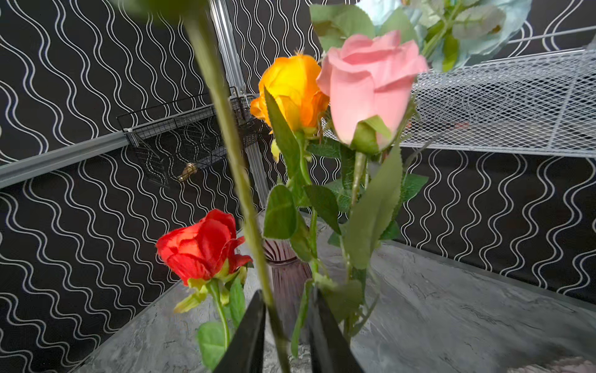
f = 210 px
After giving the photo a quarter turn to the right, is the gripper above or below the orange-red rose at x=195, y=249?
Answer: Below
If the orange-red rose at x=195, y=249 were pushed to the right in the image, would it end up nearer the photo's centre?
Answer: Yes
